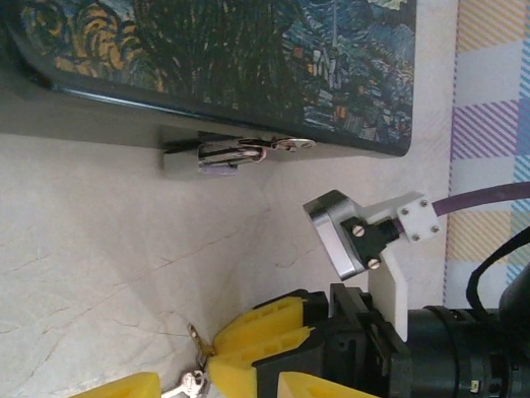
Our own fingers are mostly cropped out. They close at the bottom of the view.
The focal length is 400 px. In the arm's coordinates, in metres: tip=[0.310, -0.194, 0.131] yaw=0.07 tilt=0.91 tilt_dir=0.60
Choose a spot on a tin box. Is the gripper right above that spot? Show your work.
Tin box: pixel (202, 39)
Where the gripper would land: (22, 317)
Offset right in the picture ≈ 0.018 m
Offset up in the picture ≈ 0.094 m
Picture right, in the arm's axes = (cos(yaw), sin(yaw)) = (cos(0.07), sin(0.07)) = (0.998, 0.070)
Picture up, in the arm's axes = (-sin(yaw), cos(yaw)) = (-0.070, 0.998)
Move = offset right × picture right + offset up × picture up = 0.018 × (0.998, 0.070) + 0.094 × (-0.070, 0.998) = (0.011, 0.095) m
New position = tip + move = (0.310, -0.194) + (0.011, 0.095) = (0.321, -0.099) m
Length of the move = √(0.011² + 0.095²) = 0.096 m
Lined up (within 0.02 m)? 0.096 ≥ 0.02, so no
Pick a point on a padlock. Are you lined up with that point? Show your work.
Padlock: pixel (223, 156)
Where the gripper would land: (22, 317)
Offset right in the picture ≈ 0.074 m
Offset up in the picture ≈ 0.071 m
Picture right, in the arm's axes = (cos(yaw), sin(yaw)) = (cos(0.07), sin(0.07)) = (0.998, 0.070)
Picture up, in the arm's axes = (-sin(yaw), cos(yaw)) = (-0.070, 0.998)
Move = offset right × picture right + offset up × picture up = 0.074 × (0.998, 0.070) + 0.071 × (-0.070, 0.998) = (0.069, 0.076) m
New position = tip + move = (0.310, -0.194) + (0.069, 0.076) = (0.379, -0.118) m
Length of the move = √(0.069² + 0.076²) = 0.103 m
Lined up (within 0.02 m)? 0.103 ≥ 0.02, so no
